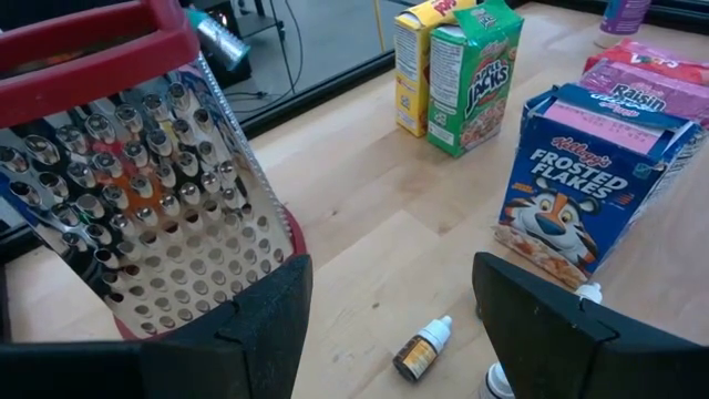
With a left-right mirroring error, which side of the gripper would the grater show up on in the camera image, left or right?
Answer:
Right
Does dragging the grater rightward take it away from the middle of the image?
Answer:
No
